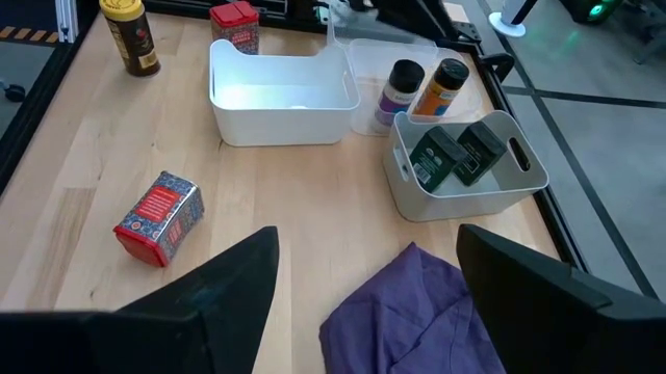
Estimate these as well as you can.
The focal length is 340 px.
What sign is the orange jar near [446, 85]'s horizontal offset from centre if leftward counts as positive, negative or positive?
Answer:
negative
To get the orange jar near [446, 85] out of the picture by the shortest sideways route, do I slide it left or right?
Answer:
right
